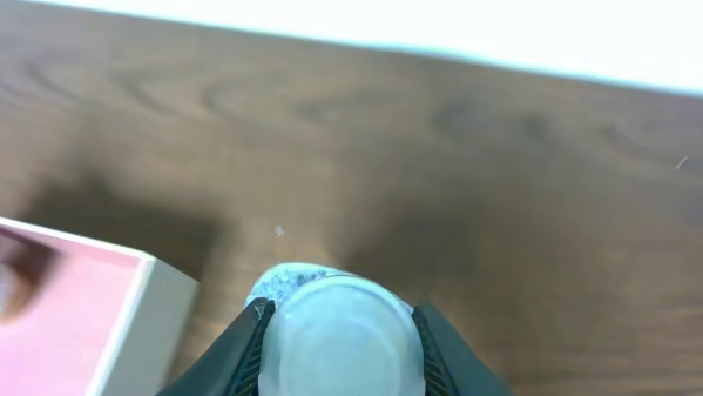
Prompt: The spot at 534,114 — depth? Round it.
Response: 39 cm

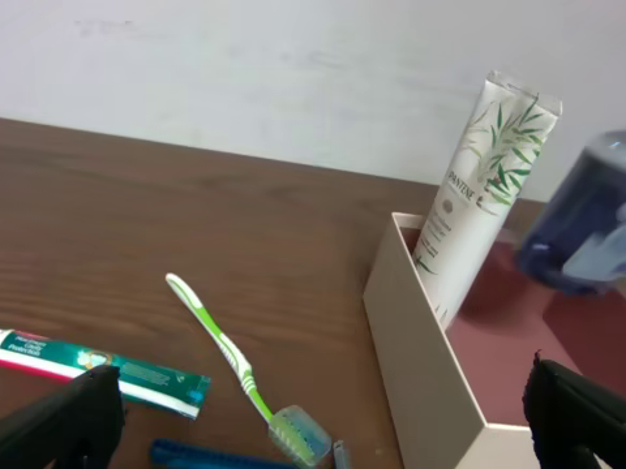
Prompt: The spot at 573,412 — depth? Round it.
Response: 8 cm

